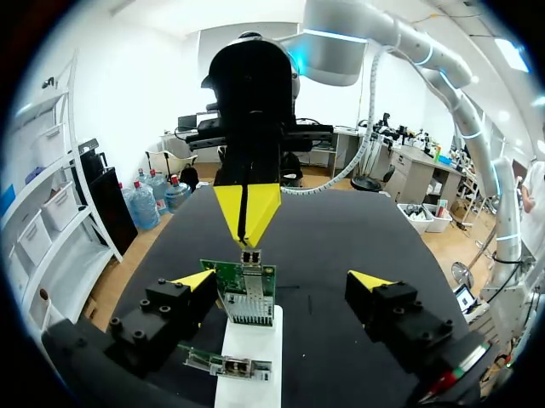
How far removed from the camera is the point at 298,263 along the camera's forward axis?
0.329 meters

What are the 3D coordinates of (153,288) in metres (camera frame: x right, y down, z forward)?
(-0.058, 0.037, 0.060)

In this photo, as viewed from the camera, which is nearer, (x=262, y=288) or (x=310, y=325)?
(x=262, y=288)

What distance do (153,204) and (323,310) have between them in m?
1.781

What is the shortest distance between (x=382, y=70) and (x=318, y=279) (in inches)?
126.98

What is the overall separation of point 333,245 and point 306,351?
0.234m

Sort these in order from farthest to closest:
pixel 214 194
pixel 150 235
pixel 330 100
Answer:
pixel 330 100 > pixel 150 235 > pixel 214 194

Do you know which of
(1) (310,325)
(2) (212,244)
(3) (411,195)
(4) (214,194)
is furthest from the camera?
(3) (411,195)

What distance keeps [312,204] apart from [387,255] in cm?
25.5

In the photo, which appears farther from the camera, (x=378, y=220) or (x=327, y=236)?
(x=378, y=220)

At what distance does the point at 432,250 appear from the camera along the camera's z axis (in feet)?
4.267

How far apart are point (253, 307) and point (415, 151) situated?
2511mm

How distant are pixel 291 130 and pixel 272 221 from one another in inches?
12.09

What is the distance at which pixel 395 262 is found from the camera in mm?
323

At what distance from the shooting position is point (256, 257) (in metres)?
0.139

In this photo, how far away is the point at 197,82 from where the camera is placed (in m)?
2.178

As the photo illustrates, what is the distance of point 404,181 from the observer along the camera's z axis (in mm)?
1514

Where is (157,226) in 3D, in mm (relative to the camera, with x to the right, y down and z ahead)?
(-1231, 188, 1484)

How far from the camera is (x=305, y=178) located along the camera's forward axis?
2600 millimetres

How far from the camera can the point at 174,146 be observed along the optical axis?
2.460 metres

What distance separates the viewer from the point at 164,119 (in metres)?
2.048

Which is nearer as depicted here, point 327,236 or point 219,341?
point 219,341

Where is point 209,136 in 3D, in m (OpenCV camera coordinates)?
(-0.067, -0.068, 0.151)
